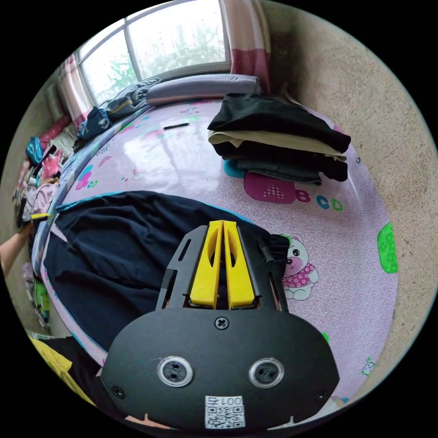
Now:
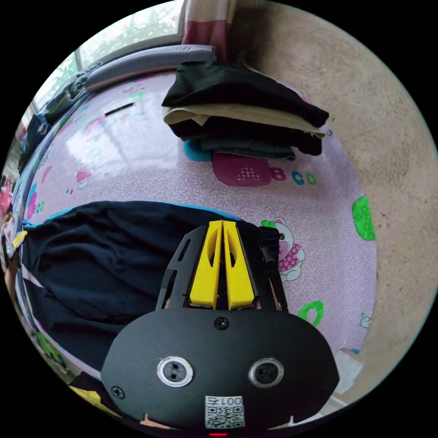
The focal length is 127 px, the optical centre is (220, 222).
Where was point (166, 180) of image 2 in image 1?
[204, 187]
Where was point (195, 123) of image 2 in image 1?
[231, 145]
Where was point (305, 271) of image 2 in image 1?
[315, 295]
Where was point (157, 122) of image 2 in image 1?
[206, 142]
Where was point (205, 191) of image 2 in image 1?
[233, 201]
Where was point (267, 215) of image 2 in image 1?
[285, 229]
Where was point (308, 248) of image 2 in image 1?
[323, 271]
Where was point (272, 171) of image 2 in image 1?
[297, 192]
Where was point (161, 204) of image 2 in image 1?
[195, 202]
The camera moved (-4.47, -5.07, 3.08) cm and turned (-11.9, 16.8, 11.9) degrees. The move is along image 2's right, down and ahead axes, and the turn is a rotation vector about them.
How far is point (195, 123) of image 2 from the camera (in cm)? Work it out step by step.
In image 1: (231, 145)
Lens distortion: too large to triangulate
Depth ≈ 20.7 cm
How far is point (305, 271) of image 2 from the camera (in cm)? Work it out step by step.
In image 1: (315, 295)
Lens distortion: too large to triangulate
Depth ≈ 25.6 cm
